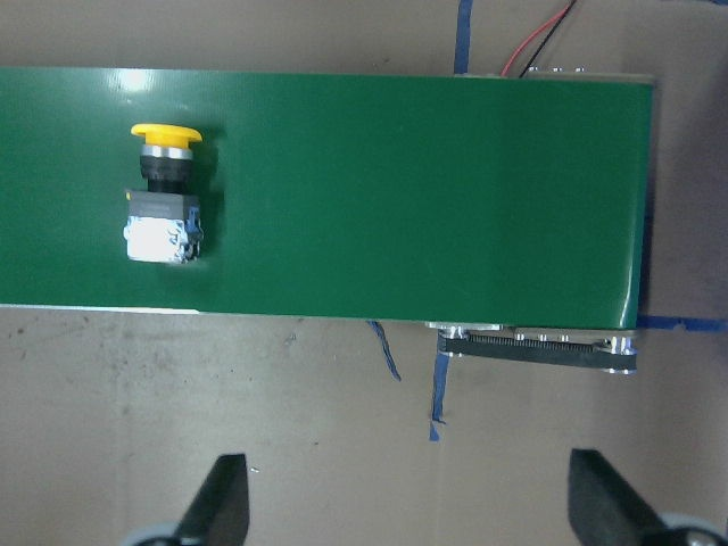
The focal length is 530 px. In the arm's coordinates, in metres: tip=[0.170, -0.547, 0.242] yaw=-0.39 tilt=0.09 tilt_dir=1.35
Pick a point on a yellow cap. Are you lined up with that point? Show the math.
Yellow cap: pixel (160, 135)
Spot straight below the gripper: (388, 341)
Offset right in the picture ~ -0.134 m
Offset up in the picture ~ 0.139 m
Picture right, in the arm's axes = (cos(yaw), sin(yaw)) = (cos(-0.39), sin(-0.39)) = (0.925, -0.380)
Picture up, in the arm's axes = (-sin(yaw), cos(yaw)) = (0.380, 0.925)
Move = offset right * picture right + offset up * picture up = -0.134 * (0.925, -0.380) + 0.139 * (0.380, 0.925) = (-0.071, 0.179) m
New position = tip + move = (0.170, -0.547) + (-0.071, 0.179) = (0.099, -0.368) m
Length of the move = sqrt((-0.071)**2 + 0.179**2) = 0.193 m
Lined up (within 0.02 m)? 0.193 >= 0.02, so no
